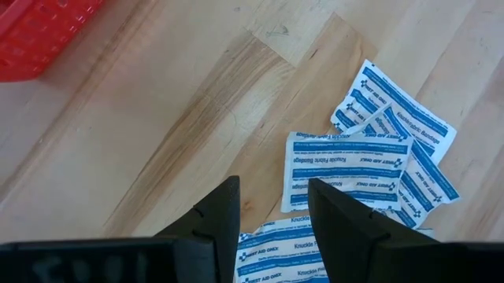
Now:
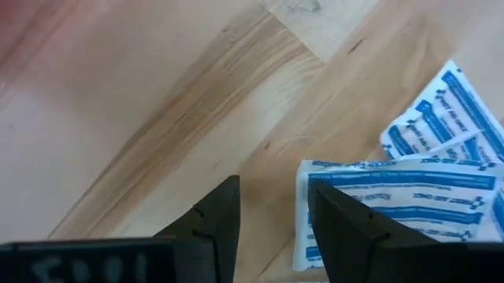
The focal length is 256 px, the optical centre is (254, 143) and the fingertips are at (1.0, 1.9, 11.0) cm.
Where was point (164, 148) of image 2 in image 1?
[193, 134]
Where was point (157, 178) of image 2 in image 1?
[190, 155]
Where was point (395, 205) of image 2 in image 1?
[349, 166]
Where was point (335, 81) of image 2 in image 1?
[302, 78]
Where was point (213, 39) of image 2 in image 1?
[220, 57]
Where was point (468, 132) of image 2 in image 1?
[386, 103]
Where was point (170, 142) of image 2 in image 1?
[196, 129]
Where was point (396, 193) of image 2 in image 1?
[349, 157]
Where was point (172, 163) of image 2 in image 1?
[199, 144]
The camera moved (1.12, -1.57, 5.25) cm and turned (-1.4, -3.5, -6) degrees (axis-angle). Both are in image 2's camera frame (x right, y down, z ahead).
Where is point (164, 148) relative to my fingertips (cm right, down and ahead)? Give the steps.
Match in image 1: (193, 134)
Lens distortion: small
Corrected for the turn = (193, 134) rotated by (1.4, 3.5, 6) degrees = (211, 122)
Parallax in x = 211 - 164 = 47 px
Pixels from centre = 211 - 254 = -43 px
Depth = (focal length * move right - pixels from centre * move ahead) / parallax = (256 * 1.12 - (-43) * 5.25) / 47 = (286.72 - (-225.75)) / 47 = 512.47 / 47 = 10.9 cm
Right of the camera = (x - centre x) * depth / focal length = (164 - 254) * 10.9 / 256 = -3.8 cm
Down from the camera = (y - centre y) * depth / focal length = (148 - 143) * 10.9 / 256 = 0.2 cm
Offset = (right, down, depth) - fingertips = (-3.8, 0.2, 10.9) - (1.0, 1.9, 11.0) = (-4.8, -1.7, -0.1) cm
Between the fingers? maybe
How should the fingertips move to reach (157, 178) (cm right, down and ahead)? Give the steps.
Match in image 1: (190, 155)
Lens distortion: small
Corrected for the turn = (190, 155) rotated by (1.4, 3.5, 6) degrees = (206, 143)
Parallax in x = 206 - 157 = 49 px
Pixels from centre = 206 - 254 = -48 px
Depth = (focal length * move right - pixels from centre * move ahead) / parallax = (256 * 1.12 - (-48) * 5.25) / 49 = (286.72 - (-252)) / 49 = 538.72 / 49 = 11.0 cm
Right of the camera = (x - centre x) * depth / focal length = (157 - 254) * 11.0 / 256 = -4.2 cm
Down from the camera = (y - centre y) * depth / focal length = (178 - 143) * 11.0 / 256 = 1.5 cm
Offset = (right, down, depth) - fingertips = (-4.2, 1.5, 11.0) - (1.0, 1.9, 11.0) = (-5.2, -0.4, 0.0) cm
Between the fingers? no
